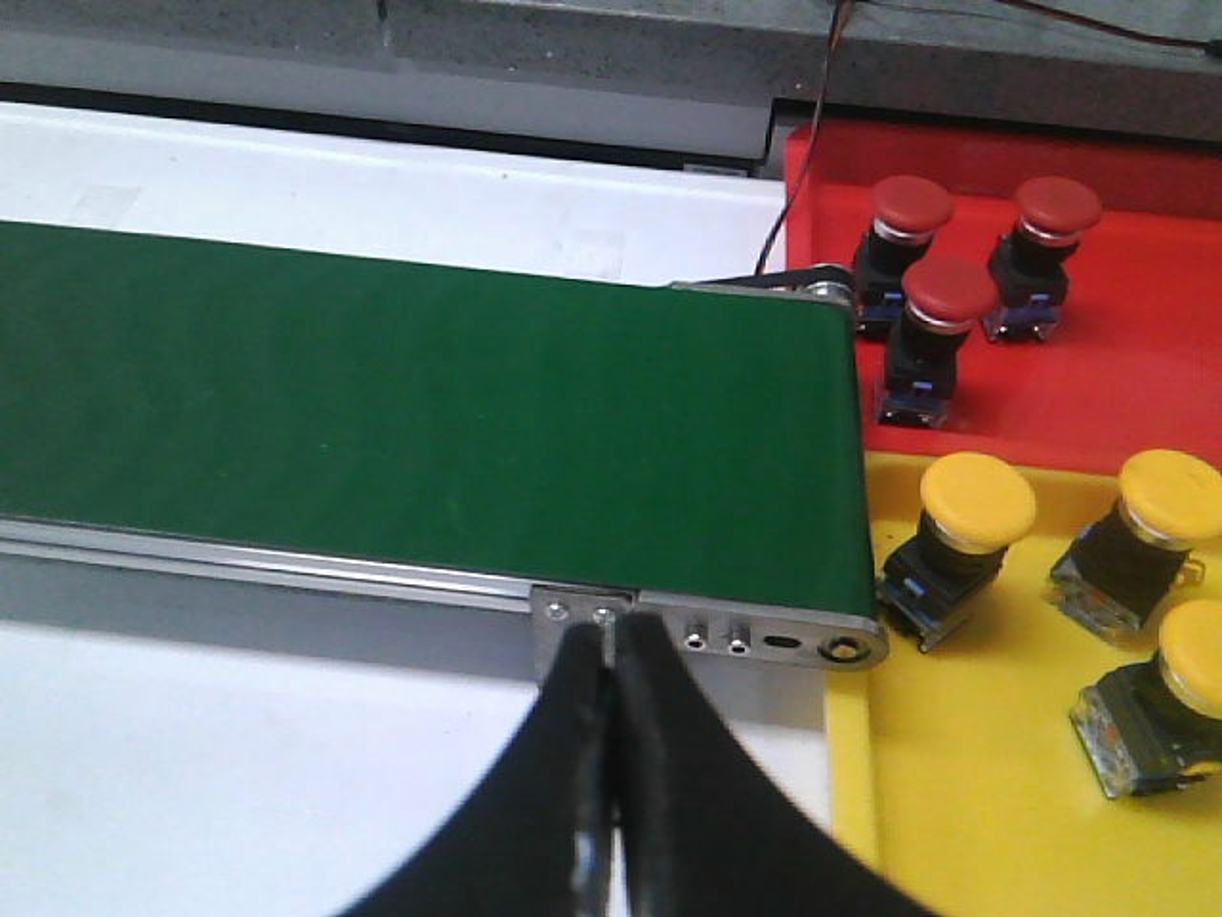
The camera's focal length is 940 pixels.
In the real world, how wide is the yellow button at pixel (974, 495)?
I'd say 3.6 centimeters.
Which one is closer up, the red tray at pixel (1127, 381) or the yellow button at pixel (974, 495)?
That's the yellow button.
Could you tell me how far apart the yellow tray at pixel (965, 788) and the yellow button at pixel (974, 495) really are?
Around 10.3 centimeters.
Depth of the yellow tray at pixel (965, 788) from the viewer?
That's 32.8 centimeters.
